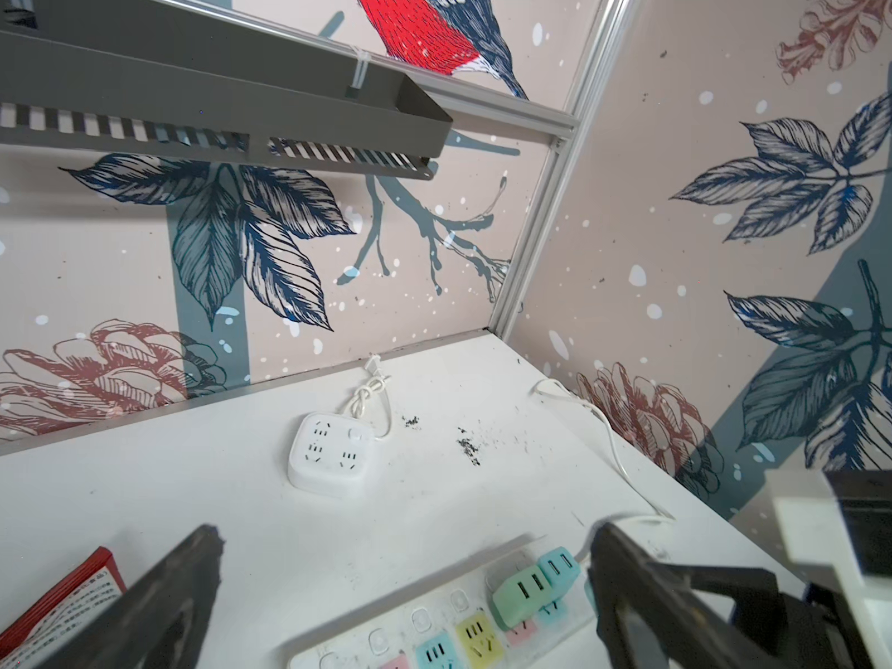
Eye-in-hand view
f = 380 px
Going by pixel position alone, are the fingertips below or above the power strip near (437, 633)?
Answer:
above
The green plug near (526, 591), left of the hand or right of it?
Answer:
right
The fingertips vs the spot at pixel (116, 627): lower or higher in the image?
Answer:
higher
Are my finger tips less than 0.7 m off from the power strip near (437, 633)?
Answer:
yes
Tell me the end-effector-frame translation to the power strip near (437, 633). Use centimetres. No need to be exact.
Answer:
3 cm right / 28 cm down / 12 cm forward
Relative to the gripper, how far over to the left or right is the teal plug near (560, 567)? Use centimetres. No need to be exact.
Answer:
15 cm right
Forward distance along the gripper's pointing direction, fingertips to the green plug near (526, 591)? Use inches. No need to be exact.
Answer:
5 in
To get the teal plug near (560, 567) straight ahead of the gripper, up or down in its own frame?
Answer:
down
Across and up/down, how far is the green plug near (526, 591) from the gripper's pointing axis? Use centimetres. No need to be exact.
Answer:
11 cm right / 25 cm down
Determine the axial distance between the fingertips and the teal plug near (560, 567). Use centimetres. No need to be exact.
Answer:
16 cm
